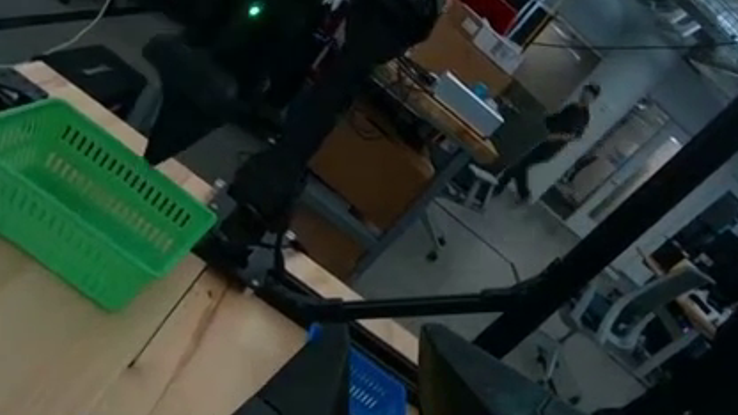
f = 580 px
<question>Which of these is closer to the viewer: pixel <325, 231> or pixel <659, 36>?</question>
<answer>pixel <325, 231></answer>
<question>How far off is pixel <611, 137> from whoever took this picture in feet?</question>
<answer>16.4 feet</answer>
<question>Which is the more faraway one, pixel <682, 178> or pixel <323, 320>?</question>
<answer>pixel <323, 320></answer>
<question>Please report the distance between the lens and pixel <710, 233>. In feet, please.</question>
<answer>15.9 feet</answer>
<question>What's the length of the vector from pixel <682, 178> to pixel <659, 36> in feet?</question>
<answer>15.4 feet</answer>
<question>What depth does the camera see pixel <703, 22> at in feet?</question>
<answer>15.4 feet</answer>
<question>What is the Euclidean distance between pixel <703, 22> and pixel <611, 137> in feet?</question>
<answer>3.5 feet</answer>
